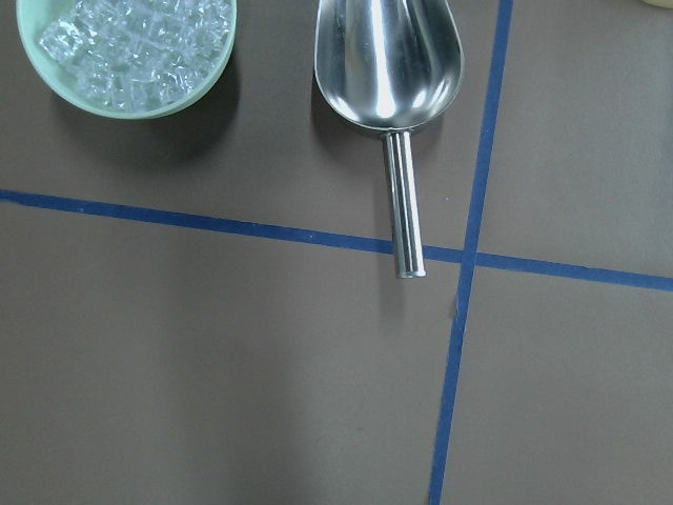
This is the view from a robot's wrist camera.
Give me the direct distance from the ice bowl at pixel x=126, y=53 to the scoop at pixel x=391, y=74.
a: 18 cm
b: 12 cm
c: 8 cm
a
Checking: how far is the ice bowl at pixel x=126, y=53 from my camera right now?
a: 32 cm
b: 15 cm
a
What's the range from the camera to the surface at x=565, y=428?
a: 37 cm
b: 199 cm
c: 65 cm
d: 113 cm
a
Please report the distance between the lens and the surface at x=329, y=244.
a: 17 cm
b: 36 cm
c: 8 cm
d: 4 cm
b
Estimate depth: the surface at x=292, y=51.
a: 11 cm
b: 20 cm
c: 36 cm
c
